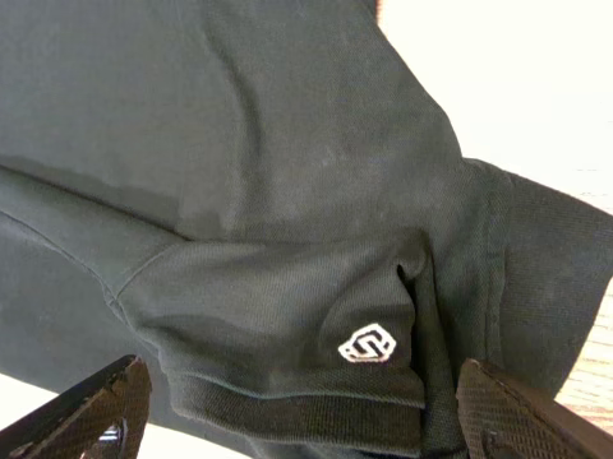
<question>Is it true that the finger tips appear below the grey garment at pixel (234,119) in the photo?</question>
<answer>Yes.</answer>
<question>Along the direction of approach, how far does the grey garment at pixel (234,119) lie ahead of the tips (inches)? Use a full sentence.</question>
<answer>Projected onto the approach axis, the distance from the fingertips to the grey garment at pixel (234,119) comes to 6.2 in.</answer>
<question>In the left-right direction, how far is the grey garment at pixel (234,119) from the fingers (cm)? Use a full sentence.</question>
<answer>I need to move sideways to line up with the grey garment at pixel (234,119), and the move is 3.8 cm to the left.</answer>
